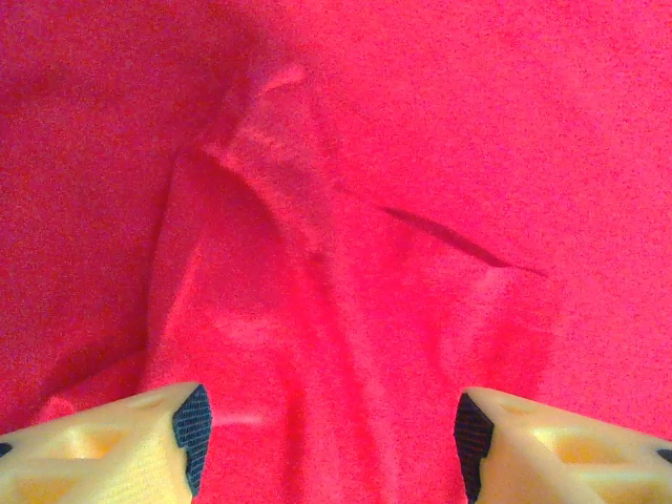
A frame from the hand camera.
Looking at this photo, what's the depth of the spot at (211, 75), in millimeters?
129 millimeters

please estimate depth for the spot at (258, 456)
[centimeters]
14.1 centimeters

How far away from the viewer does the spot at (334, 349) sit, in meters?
0.153 meters

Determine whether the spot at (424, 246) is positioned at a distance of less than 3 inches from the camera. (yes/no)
No

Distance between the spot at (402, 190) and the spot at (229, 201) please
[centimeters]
7.0 centimeters

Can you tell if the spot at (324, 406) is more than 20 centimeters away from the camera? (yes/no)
No

